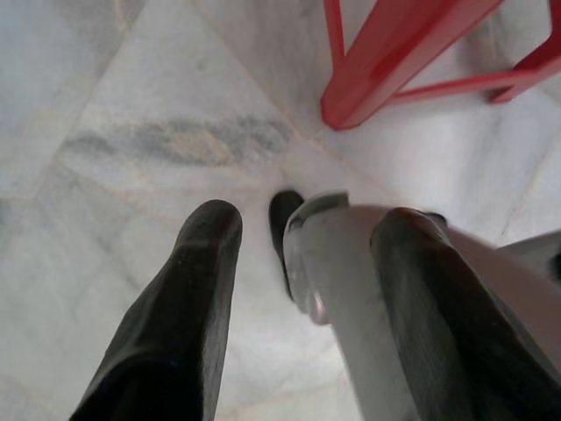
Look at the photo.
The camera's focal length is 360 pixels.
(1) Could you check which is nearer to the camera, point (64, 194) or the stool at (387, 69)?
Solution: the stool at (387, 69)
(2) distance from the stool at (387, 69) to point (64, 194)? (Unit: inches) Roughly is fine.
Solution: 22 inches
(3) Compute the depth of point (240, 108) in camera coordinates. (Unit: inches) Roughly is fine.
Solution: 24 inches
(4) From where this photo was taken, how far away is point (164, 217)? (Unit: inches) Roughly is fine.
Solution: 25 inches
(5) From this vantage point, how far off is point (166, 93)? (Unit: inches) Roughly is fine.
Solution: 24 inches
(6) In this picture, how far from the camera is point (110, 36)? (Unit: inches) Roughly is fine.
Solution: 24 inches
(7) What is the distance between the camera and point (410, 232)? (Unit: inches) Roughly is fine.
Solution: 3 inches
